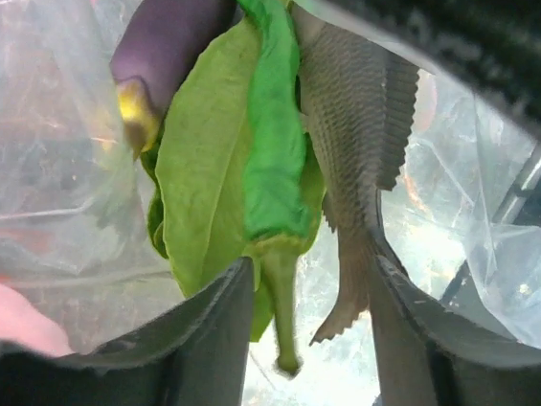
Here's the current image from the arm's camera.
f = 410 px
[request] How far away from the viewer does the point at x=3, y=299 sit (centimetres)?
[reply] 32.1 centimetres
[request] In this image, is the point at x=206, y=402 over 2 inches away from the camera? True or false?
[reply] true
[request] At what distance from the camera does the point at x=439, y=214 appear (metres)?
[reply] 0.339 metres
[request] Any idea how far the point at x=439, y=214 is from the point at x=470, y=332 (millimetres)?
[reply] 284 millimetres
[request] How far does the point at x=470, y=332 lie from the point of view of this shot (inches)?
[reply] 3.0 inches
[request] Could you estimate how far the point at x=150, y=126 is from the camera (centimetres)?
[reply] 20.2 centimetres
